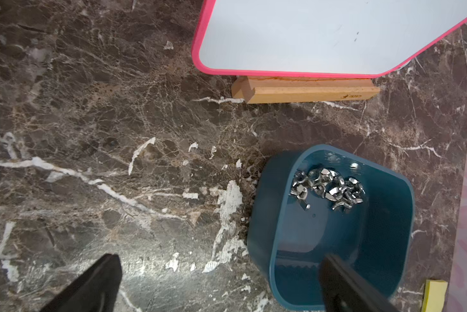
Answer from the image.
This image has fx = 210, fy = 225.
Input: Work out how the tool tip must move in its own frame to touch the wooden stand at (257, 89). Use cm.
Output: Right by 3.5 centimeters, then up by 4.1 centimeters, then forward by 13.5 centimeters
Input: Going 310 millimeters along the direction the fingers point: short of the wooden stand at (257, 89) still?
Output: Nope
